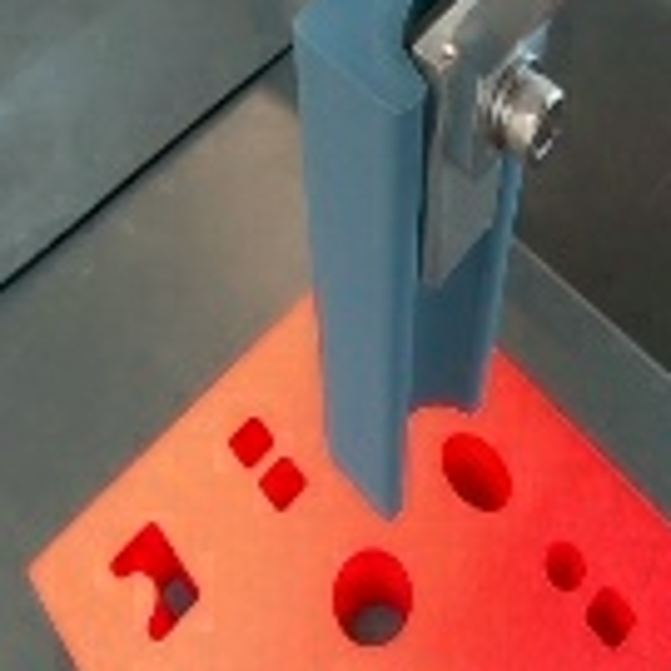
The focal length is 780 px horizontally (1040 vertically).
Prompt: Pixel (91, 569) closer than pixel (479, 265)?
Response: no

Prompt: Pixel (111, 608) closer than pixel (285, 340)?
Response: yes

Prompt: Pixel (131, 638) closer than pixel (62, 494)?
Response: yes

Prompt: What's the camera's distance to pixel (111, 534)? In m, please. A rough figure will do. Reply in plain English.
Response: 0.37 meters.

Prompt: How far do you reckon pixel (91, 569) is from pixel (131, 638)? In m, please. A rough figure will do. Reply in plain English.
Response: Around 0.04 meters, point to point.

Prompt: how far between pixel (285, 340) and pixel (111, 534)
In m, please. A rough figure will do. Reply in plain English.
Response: Around 0.11 meters, point to point.

